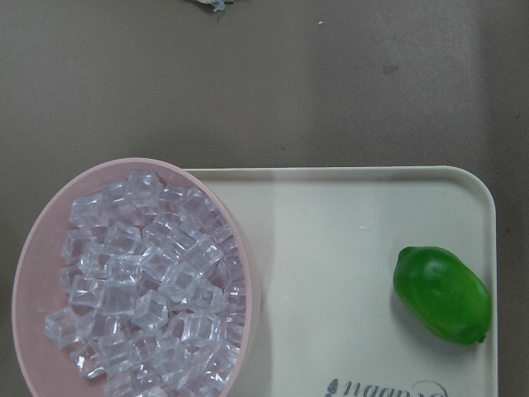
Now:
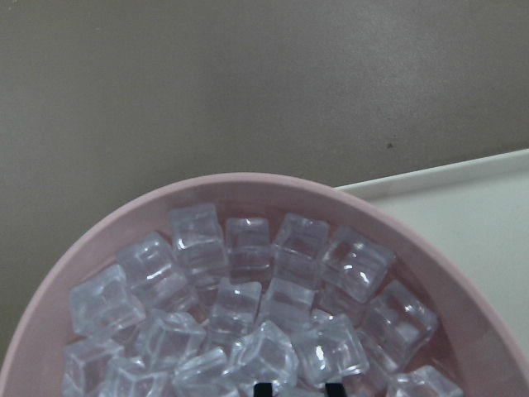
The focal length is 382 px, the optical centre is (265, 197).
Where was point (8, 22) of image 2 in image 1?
[72, 13]
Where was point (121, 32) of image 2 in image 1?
[143, 38]
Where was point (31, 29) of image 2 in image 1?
[86, 22]
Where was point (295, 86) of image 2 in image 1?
[241, 102]
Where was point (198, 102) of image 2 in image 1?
[181, 99]
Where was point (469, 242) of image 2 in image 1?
[314, 224]
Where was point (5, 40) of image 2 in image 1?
[68, 25]
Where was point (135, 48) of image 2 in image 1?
[150, 52]
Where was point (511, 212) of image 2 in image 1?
[342, 210]
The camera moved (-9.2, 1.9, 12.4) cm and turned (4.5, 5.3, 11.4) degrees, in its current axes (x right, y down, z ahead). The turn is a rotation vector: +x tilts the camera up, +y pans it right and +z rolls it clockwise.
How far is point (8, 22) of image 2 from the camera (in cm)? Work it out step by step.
In image 1: (72, 13)
Lens distortion: small
Without the rotation = (72, 13) rotated by (-4.5, -5.3, -11.4) degrees = (1, 85)
Disparity in y = 85 - 22 = 63 px
Pixels from centre = 85 - 197 = -112 px
Depth = (focal length * move down - pixels from centre * move ahead) / disparity = (382 * 1.9 - (-112) * 12.4) / 63 = (725.8 - (-1388.8)) / 63 = 2114.6 / 63 = 33.6 cm
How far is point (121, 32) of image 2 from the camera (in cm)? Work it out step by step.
In image 1: (143, 38)
Lens distortion: small
Without the rotation = (143, 38) rotated by (-4.5, -5.3, -11.4) degrees = (80, 97)
Disparity in y = 97 - 32 = 65 px
Pixels from centre = 97 - 197 = -100 px
Depth = (focal length * move down - pixels from centre * move ahead) / disparity = (382 * 1.9 - (-100) * 12.4) / 65 = (725.8 - (-1240)) / 65 = 1965.8 / 65 = 30.2 cm
